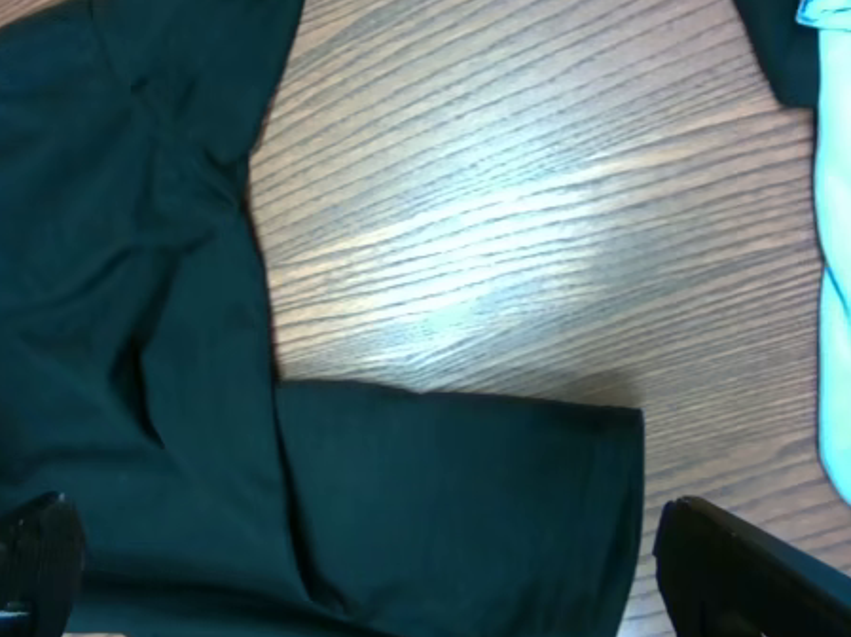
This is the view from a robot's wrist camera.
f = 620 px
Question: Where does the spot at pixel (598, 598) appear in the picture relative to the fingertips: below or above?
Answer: Below.

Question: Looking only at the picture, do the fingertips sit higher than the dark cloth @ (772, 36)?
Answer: No.

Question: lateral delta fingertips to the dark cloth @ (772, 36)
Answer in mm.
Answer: Right 192 mm.

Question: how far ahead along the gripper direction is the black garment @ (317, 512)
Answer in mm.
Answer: About 202 mm.

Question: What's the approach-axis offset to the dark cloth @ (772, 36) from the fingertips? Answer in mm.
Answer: About 249 mm.

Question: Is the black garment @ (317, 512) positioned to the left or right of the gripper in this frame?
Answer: Left.

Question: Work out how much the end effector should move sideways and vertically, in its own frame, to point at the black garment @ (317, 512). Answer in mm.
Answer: Left 31 mm, down 188 mm.

